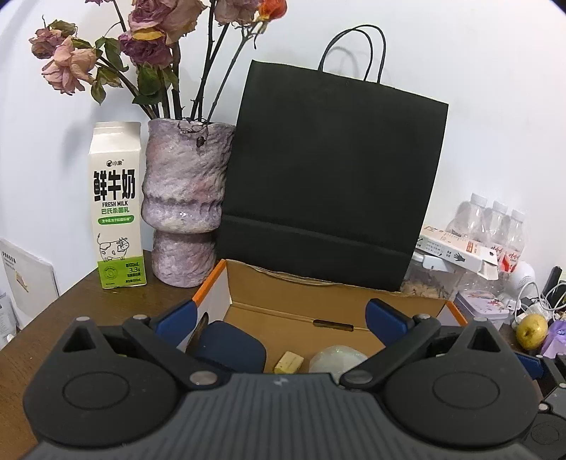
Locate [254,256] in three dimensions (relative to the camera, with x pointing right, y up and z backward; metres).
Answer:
(-0.036, -0.026, -0.341)

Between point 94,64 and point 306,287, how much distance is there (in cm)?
39.3

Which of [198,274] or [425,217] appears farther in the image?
[425,217]

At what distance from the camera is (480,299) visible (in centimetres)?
35.3

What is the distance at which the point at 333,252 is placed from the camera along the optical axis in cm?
32.9

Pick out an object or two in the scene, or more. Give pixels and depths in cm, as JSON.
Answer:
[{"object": "small yellowish block", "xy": [289, 362], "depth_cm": 26.3}, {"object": "dark blue pouch", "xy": [230, 345], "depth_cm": 23.7}, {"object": "cardboard box", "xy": [301, 311], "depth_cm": 35.1}]

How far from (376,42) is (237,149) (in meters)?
0.296

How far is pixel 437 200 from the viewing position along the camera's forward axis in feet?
1.325

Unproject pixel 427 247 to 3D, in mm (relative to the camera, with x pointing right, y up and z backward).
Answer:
(203, -16, -329)

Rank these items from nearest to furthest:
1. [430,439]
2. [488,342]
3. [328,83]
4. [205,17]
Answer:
1. [430,439]
2. [488,342]
3. [328,83]
4. [205,17]

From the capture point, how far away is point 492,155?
1.176ft

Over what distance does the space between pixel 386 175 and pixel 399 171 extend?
0.68 inches

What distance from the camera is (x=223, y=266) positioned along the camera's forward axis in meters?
0.325

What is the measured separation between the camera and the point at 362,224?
1.029ft

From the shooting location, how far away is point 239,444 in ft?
0.124

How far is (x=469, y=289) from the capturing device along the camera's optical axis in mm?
383

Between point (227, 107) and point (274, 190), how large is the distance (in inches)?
7.41

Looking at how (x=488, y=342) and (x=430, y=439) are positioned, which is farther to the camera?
(x=488, y=342)
